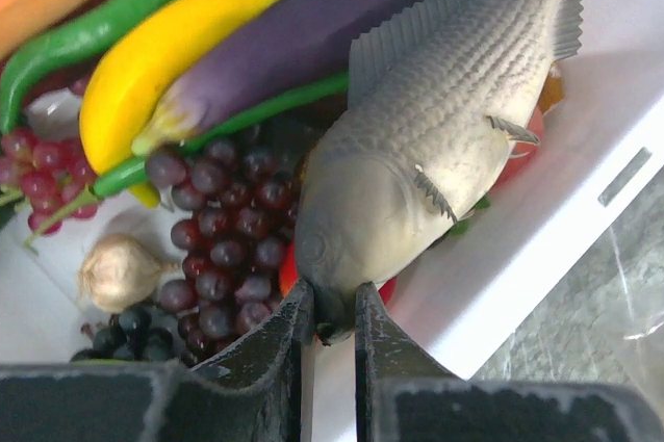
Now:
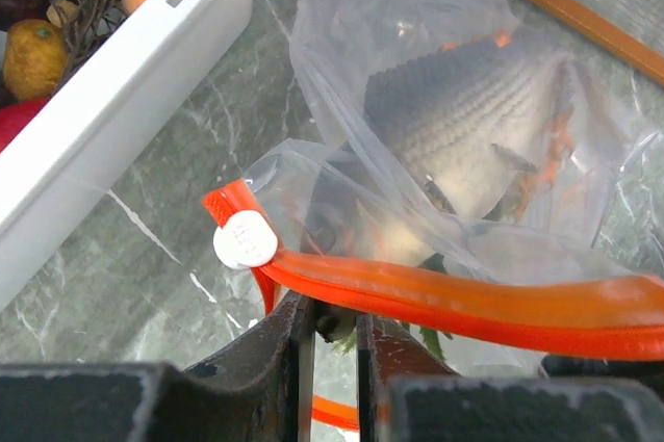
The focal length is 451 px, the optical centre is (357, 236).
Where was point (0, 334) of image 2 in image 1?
hidden
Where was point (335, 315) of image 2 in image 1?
on the gripper
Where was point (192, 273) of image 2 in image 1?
hidden
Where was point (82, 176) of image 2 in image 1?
hidden
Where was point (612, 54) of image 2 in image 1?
out of view
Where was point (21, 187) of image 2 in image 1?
hidden
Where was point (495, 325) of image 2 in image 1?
moved
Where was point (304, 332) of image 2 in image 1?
on the gripper
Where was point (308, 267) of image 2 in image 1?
moved
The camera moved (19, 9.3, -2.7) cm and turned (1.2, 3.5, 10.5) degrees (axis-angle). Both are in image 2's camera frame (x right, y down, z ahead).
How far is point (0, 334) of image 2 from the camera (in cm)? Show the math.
In image 1: hidden, so can't triangulate
Depth by eye ≈ 32.9 cm
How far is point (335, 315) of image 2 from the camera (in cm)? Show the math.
In image 1: it moves with the camera, so can't triangulate
Depth by eye ≈ 12.6 cm
